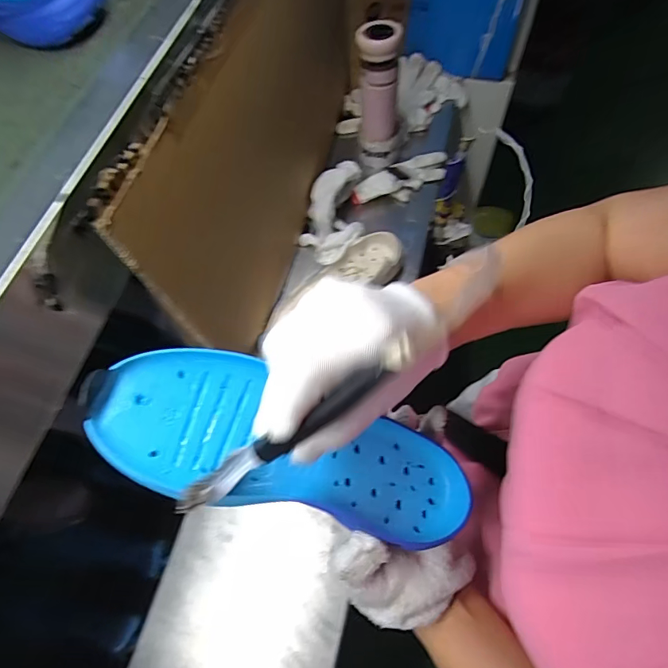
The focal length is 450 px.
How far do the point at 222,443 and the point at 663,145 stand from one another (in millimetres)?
1854

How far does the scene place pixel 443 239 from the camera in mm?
841

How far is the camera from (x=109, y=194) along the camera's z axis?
13.15 inches

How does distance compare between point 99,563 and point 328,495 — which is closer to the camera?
point 328,495

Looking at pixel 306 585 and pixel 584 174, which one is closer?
pixel 306 585

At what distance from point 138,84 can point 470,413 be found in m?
0.413

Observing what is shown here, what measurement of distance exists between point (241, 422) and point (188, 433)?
0.034 m

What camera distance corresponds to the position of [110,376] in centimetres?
26.3

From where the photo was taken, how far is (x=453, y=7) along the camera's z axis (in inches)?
33.73

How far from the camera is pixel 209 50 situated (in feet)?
1.384

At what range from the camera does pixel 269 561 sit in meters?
0.562

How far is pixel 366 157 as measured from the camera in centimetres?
84.8

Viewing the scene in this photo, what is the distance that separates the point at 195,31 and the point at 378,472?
410 mm

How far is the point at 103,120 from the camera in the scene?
33.2 cm

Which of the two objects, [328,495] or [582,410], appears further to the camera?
[328,495]

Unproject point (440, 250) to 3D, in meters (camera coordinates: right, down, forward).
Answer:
(0.202, -0.158, 0.846)

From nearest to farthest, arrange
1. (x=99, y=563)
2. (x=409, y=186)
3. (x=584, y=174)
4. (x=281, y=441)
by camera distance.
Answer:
(x=281, y=441)
(x=99, y=563)
(x=409, y=186)
(x=584, y=174)

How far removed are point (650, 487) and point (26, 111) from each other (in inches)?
18.85

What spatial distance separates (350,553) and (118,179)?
32.0 cm

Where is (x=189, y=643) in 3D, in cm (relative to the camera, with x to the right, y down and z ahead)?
(-17.1, 36.6, 52.6)

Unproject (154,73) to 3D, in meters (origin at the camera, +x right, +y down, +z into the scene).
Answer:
(-0.144, -0.209, 0.357)

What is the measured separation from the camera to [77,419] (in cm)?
66.3

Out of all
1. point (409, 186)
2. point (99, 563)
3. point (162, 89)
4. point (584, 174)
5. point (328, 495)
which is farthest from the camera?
point (584, 174)
